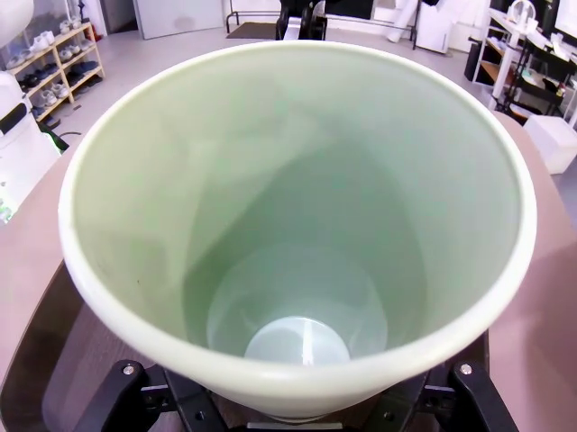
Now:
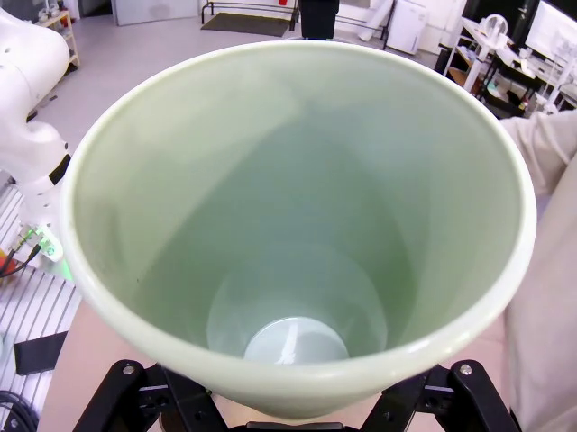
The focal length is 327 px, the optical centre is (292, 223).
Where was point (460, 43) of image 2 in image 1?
[490, 34]
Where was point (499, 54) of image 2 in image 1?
[530, 38]
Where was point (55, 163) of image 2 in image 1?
[7, 110]
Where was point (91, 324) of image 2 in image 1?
out of view
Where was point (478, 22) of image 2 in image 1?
[505, 11]
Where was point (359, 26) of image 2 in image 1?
[387, 27]
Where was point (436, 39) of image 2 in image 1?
[466, 36]
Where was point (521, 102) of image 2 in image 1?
[558, 88]
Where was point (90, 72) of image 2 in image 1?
[114, 82]
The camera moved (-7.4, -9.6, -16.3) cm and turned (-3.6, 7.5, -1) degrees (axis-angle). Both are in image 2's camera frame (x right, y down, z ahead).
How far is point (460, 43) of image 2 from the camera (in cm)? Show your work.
Match in image 1: (490, 34)
Lens distortion: too large to triangulate
Depth by eye ≈ 233.8 cm
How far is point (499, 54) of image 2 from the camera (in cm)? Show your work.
Match in image 1: (530, 38)
Lens distortion: too large to triangulate
Depth by eye ≈ 178.5 cm
